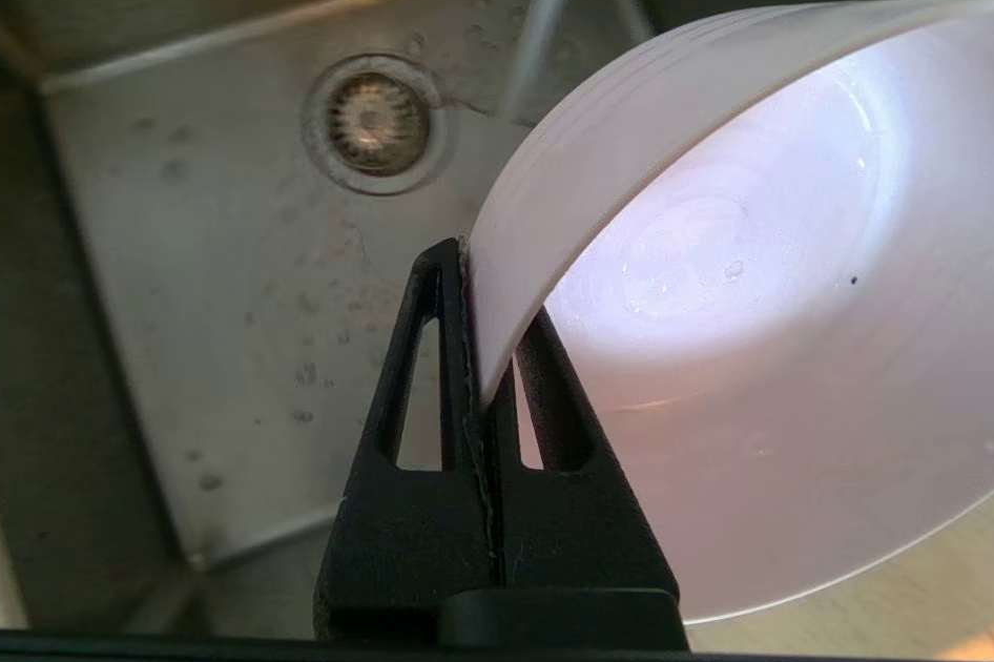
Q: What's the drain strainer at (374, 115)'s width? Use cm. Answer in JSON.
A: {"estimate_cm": 11}
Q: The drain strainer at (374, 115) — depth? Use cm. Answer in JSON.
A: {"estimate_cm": 54}
